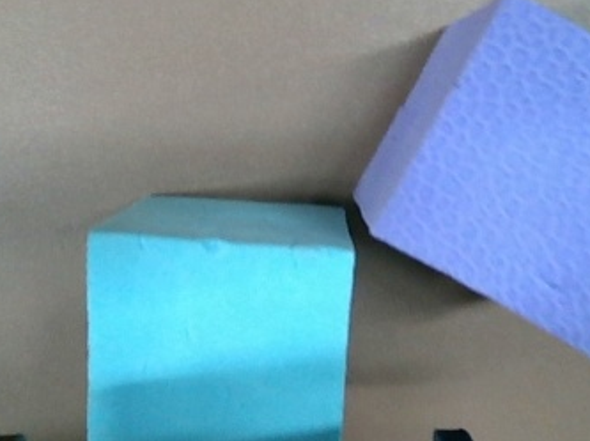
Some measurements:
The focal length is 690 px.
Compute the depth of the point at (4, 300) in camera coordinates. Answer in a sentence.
The camera is separated from the point at (4, 300) by 22.0 centimeters.
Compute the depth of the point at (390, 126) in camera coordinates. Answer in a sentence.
The camera is separated from the point at (390, 126) by 19.9 centimeters.
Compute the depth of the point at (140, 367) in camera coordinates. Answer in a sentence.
The camera is separated from the point at (140, 367) by 16.1 centimeters.
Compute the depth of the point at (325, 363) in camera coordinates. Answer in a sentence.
The camera is separated from the point at (325, 363) by 16.0 centimeters.
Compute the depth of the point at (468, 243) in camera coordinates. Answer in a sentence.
The camera is separated from the point at (468, 243) by 14.9 centimeters.
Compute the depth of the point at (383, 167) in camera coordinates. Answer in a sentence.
The camera is separated from the point at (383, 167) by 17.8 centimeters.
